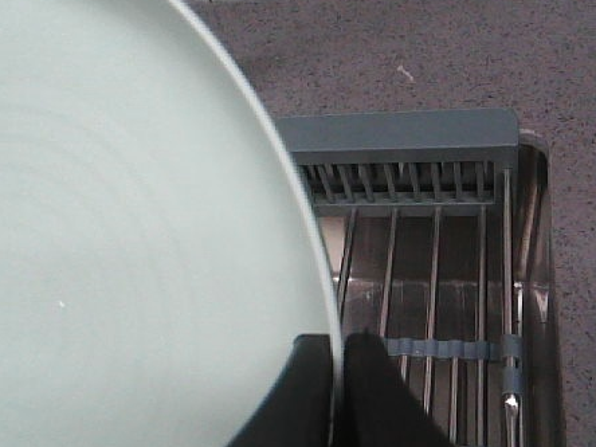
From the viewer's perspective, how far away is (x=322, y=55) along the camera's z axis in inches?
22.05

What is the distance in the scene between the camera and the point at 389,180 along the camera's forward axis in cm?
51.1

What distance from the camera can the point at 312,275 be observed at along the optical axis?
0.462 feet

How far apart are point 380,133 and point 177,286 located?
355 millimetres

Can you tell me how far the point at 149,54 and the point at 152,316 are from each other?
5.9 centimetres

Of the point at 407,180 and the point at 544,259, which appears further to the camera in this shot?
the point at 407,180

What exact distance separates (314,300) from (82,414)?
6.8 cm

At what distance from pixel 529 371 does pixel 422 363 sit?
0.309ft

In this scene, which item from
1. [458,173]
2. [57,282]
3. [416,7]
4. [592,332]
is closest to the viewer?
[57,282]

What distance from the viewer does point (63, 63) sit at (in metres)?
0.158

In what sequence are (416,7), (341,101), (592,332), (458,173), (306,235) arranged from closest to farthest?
(306,235) → (592,332) → (458,173) → (341,101) → (416,7)

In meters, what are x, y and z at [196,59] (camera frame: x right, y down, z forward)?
(-0.022, -0.035, 0.144)

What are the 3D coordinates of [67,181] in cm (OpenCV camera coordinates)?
(-5.4, -1.0, 16.2)

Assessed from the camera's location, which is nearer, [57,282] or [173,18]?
[173,18]

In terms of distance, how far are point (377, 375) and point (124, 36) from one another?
0.096m

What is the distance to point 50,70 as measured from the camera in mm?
159

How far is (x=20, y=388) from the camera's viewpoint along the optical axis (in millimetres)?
172

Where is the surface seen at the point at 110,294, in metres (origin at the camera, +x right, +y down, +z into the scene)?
(-0.044, 0.017, 0.161)

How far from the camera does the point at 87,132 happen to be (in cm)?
15.8

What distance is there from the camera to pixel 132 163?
15.5 centimetres

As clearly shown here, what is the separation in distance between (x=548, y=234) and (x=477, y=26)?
0.677 ft

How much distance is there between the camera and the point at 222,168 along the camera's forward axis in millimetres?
148

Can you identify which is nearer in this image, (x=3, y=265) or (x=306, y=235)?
(x=306, y=235)
